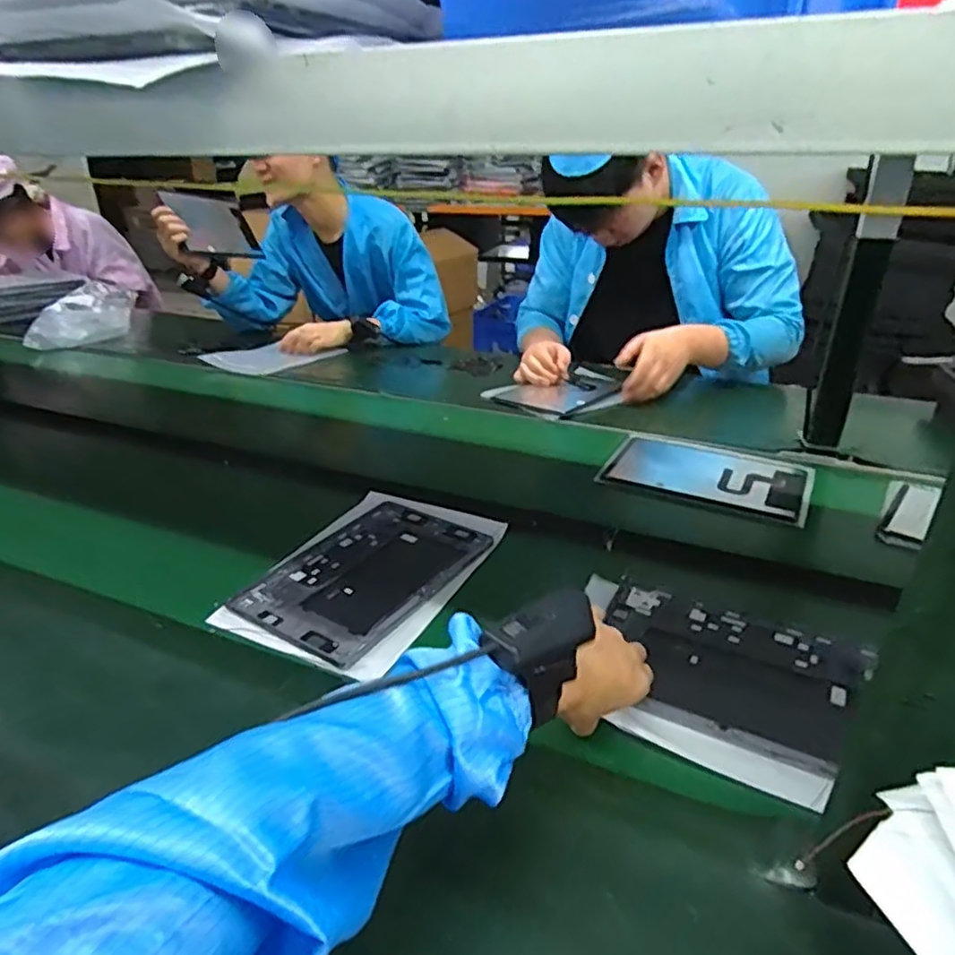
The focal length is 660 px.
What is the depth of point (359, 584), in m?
0.720
